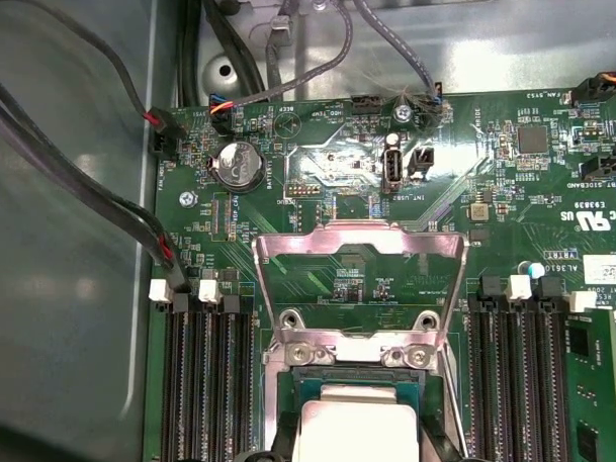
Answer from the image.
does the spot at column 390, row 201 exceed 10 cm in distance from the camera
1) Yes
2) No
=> 1
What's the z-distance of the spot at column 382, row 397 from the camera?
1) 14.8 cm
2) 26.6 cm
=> 1
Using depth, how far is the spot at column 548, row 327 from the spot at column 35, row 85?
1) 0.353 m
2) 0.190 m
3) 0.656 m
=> 2
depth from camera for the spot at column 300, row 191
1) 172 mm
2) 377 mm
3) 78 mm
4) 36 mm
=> 1
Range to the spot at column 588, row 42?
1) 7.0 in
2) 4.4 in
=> 1
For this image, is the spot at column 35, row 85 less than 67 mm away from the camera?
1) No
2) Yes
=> 1
